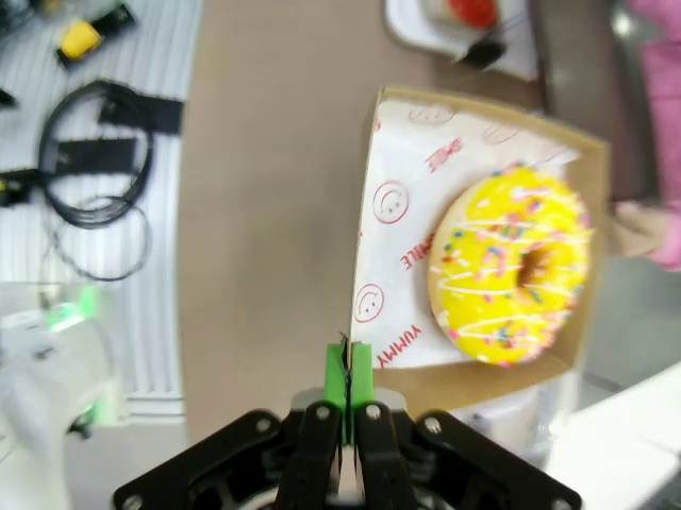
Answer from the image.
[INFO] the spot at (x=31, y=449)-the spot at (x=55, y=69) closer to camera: The spot at (x=31, y=449).
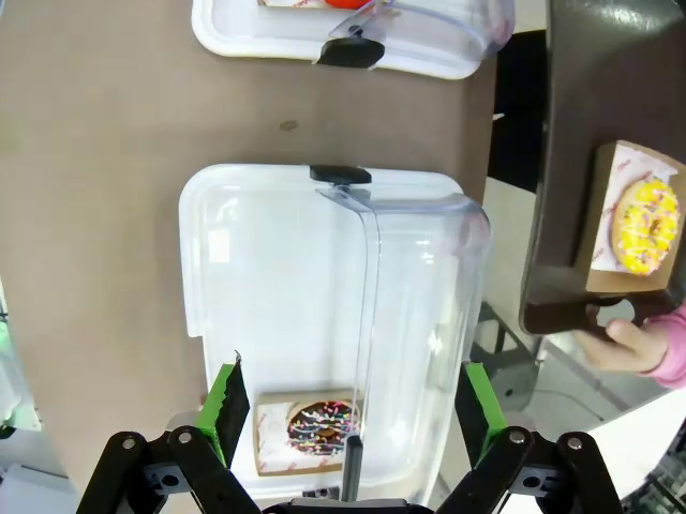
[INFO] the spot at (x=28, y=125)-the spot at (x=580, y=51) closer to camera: The spot at (x=580, y=51).
